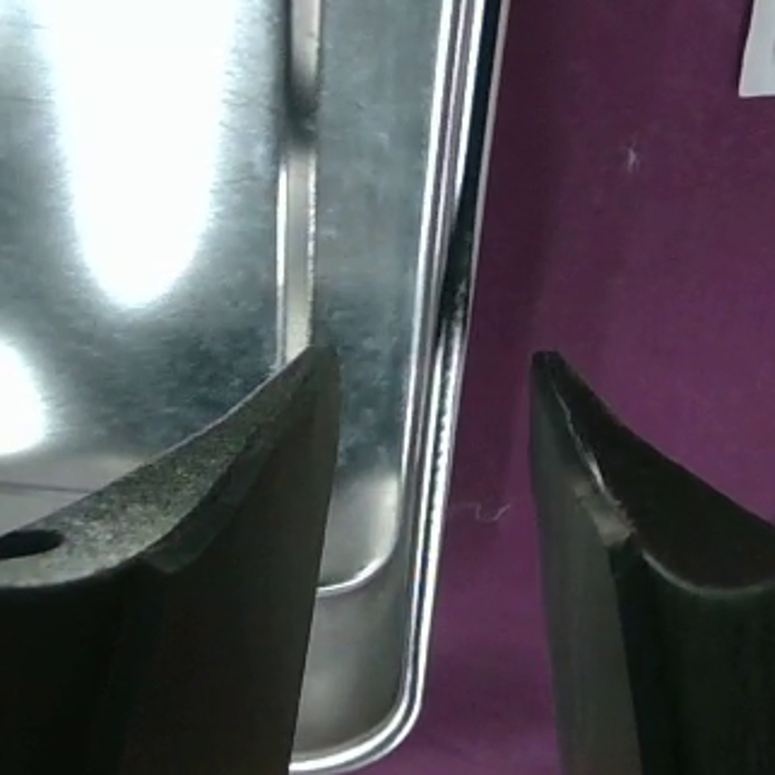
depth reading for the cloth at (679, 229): 0.188 meters
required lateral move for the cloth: right
